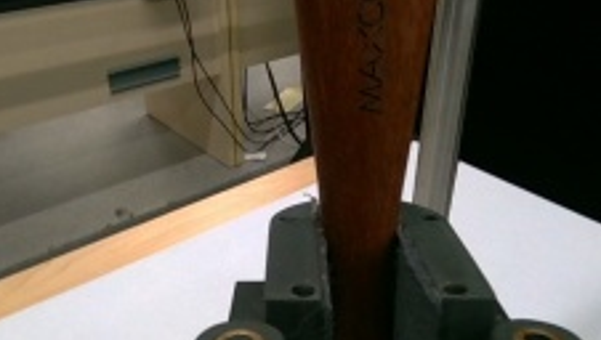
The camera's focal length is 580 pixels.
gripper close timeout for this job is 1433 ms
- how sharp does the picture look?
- a bit soft and low-res
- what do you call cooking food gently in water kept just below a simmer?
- poaching
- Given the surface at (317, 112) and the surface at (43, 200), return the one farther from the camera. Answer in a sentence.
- The surface at (43, 200) is further.
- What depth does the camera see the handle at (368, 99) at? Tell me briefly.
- Roughly 8.2 centimeters.
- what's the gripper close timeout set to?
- 1433 ms
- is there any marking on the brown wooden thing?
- yes, it has dark capital letters running along it, starting with "max".
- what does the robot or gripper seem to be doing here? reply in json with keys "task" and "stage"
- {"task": "holding a wooden object upright", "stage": "object between the jaws"}
